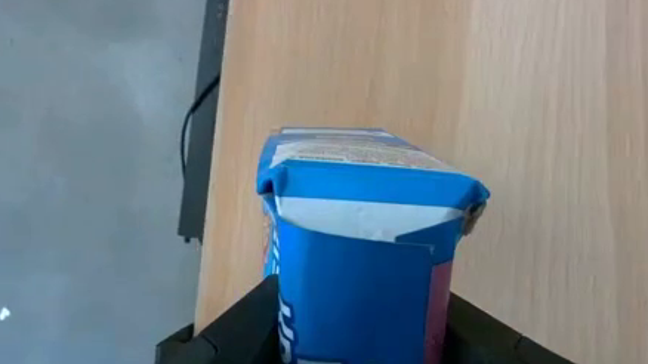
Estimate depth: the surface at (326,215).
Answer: Around 68 millimeters.
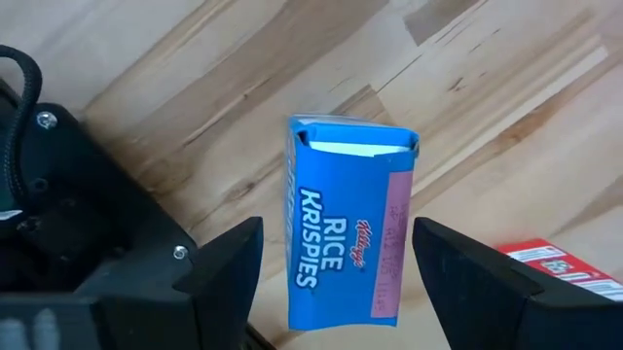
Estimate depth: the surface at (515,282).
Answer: Around 63 millimeters.
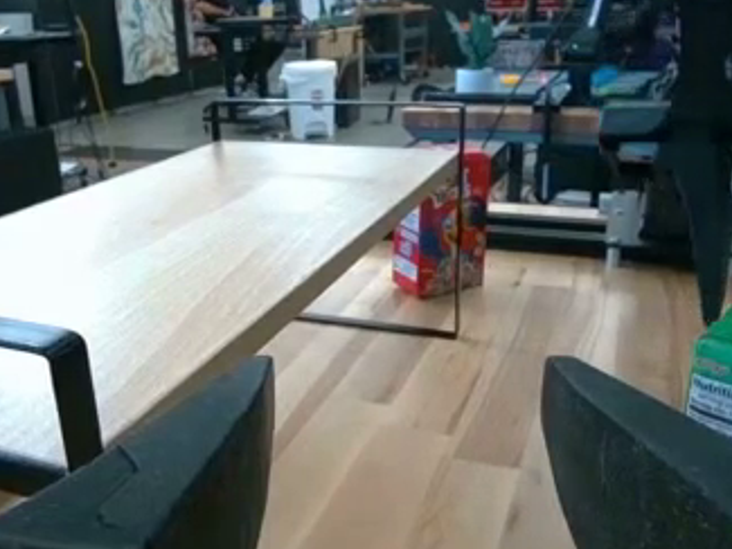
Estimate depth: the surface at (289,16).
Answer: Around 3997 millimeters.
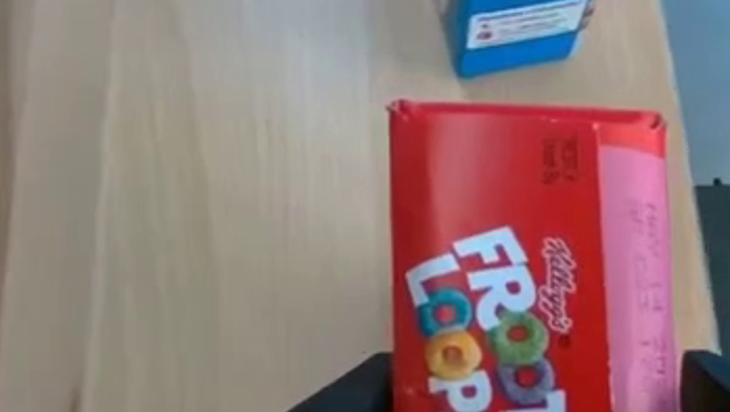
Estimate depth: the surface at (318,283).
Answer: Around 217 millimeters.
